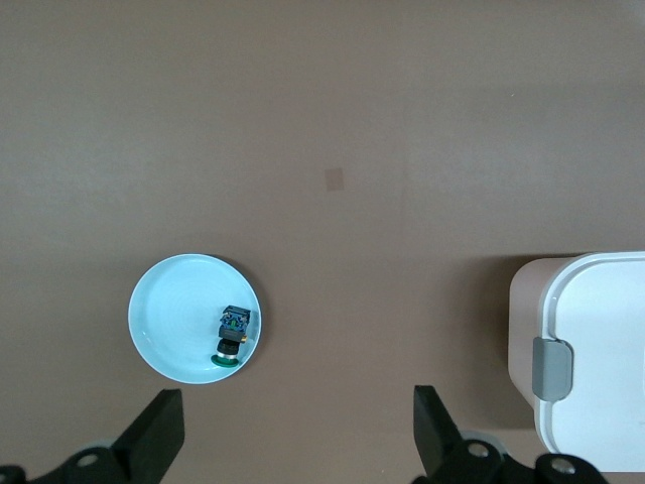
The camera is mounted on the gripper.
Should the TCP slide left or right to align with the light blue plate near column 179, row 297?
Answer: Left.
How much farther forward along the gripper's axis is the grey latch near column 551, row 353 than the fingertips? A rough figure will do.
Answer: 23cm.
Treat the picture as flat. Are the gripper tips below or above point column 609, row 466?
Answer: Above.
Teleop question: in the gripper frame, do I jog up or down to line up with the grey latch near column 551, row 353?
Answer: Down.
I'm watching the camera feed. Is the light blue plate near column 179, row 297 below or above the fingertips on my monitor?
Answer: Above.
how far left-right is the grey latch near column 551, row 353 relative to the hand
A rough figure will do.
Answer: Right by 24cm.
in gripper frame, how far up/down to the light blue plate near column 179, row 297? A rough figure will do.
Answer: Down by 4cm.
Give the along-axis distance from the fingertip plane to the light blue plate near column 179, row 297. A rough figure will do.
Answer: 38cm.
